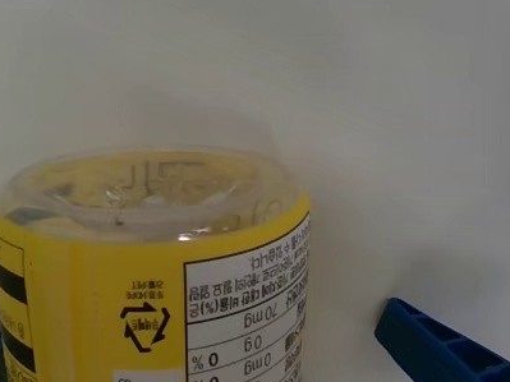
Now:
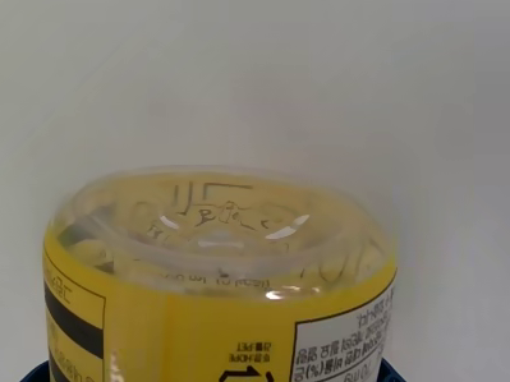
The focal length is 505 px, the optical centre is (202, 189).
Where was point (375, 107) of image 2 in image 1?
[109, 70]
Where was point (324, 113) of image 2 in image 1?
[60, 97]
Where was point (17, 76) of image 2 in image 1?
out of view
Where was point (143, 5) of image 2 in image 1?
out of view
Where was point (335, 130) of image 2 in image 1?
[81, 112]
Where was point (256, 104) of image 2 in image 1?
out of view
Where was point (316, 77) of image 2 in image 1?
[34, 59]
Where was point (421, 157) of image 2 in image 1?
[182, 108]
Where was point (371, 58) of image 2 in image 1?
[79, 13]
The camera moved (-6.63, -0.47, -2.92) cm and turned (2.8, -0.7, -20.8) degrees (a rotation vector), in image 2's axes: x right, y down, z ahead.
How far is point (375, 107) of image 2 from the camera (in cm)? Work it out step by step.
In image 1: (109, 70)
Lens distortion: small
Without the rotation = (109, 70) rotated by (-2.8, 0.7, 20.8) degrees = (160, 72)
Disparity in x = 160 - 375 = -215 px
Pixels from centre = 160 - 202 = -42 px
Depth = (focal length * move right - pixels from centre * move ahead) / disparity = (505 * (-6.63) - (-42) * (-2.92)) / (-215) = (-3348.15 - 122.64) / (-215) = -3470.79 / (-215) = 16.1 cm
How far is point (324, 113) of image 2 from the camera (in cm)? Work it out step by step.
In image 1: (60, 97)
Lens distortion: small
Without the rotation = (60, 97) rotated by (-2.8, 0.7, 20.8) degrees = (105, 79)
Disparity in x = 105 - 324 = -219 px
Pixels from centre = 105 - 202 = -97 px
Depth = (focal length * move right - pixels from centre * move ahead) / disparity = (505 * (-6.63) - (-97) * (-2.92)) / (-219) = (-3348.15 - 283.24) / (-219) = -3631.39 / (-219) = 16.6 cm
